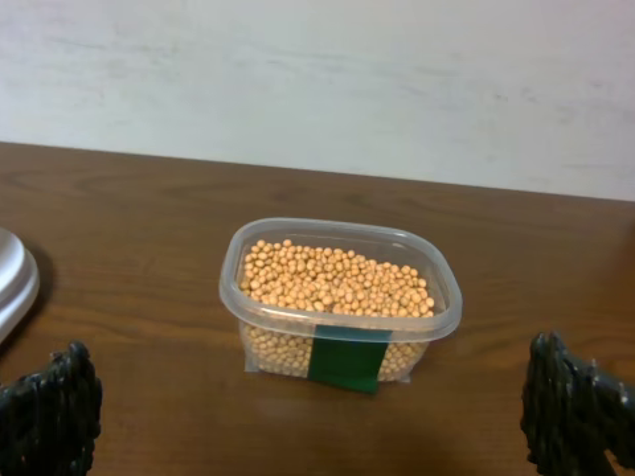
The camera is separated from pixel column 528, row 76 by 57.1 centimetres.
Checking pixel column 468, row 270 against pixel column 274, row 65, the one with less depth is pixel column 468, row 270.
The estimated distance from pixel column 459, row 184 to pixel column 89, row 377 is 62.1 centimetres.
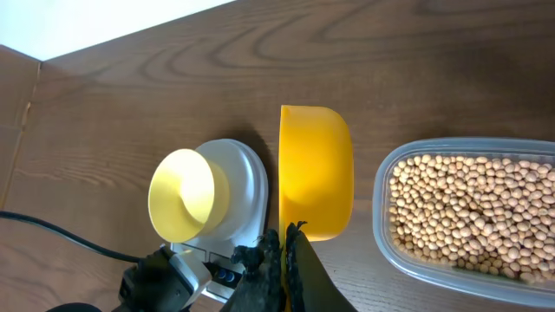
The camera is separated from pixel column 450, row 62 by 31.2 centimetres.
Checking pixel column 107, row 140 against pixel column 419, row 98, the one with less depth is pixel column 419, row 98.
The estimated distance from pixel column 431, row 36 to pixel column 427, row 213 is 21.2 centimetres.
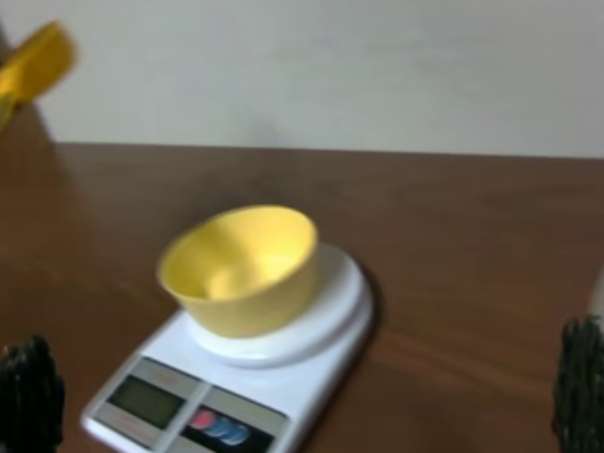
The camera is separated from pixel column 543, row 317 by 35.3 centimetres.
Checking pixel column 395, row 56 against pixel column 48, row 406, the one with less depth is pixel column 48, row 406.
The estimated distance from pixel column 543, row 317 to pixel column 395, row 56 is 36.8 centimetres.
